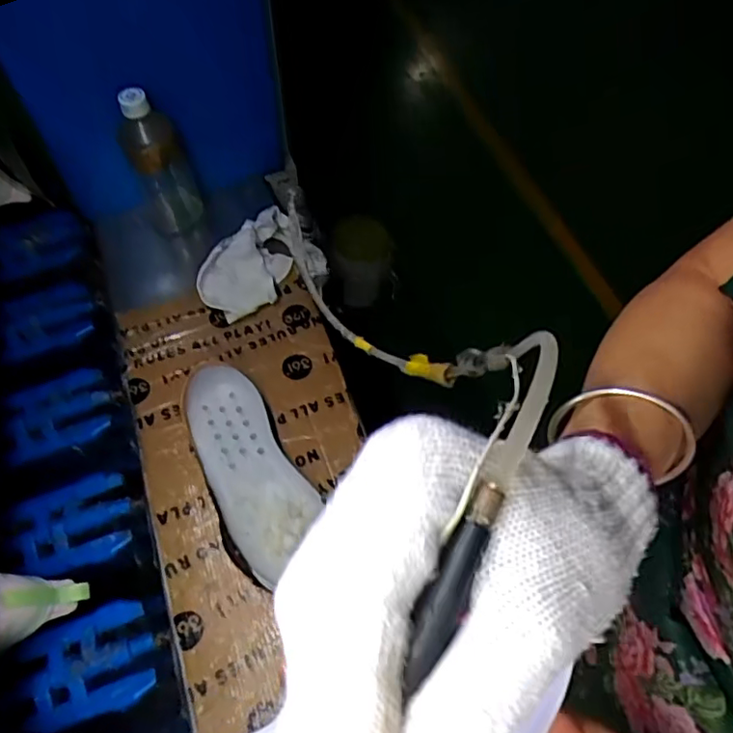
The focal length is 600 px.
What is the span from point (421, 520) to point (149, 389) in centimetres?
54.5

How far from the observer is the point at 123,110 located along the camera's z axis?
59.9cm

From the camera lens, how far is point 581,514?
17.8 centimetres

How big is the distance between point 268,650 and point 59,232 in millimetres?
561

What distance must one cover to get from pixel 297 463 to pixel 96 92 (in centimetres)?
41.5

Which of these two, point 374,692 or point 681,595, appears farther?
point 681,595

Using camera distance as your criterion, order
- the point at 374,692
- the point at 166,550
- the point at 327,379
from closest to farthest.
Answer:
the point at 374,692 < the point at 166,550 < the point at 327,379

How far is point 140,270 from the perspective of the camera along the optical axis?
773mm

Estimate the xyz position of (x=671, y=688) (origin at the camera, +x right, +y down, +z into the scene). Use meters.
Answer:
(0.157, 0.166, 0.307)

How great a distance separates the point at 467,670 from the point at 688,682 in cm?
22.3

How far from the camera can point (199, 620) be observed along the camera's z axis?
538mm

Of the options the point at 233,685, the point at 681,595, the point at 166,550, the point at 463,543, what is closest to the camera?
the point at 463,543

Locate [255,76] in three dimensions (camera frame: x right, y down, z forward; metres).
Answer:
(-0.122, -0.318, 0.654)

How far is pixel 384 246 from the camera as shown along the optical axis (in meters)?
0.85

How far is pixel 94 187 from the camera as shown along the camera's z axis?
0.69 m

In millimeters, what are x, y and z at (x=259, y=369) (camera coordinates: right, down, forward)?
(-117, 4, 657)

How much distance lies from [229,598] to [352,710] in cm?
44.7

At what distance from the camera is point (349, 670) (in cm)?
14.7

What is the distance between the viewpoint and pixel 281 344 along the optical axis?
2.229ft

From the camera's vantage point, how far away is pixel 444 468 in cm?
16.4

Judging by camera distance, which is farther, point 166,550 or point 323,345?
point 323,345

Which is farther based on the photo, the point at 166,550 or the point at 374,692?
the point at 166,550

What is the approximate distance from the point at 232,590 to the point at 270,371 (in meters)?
0.23
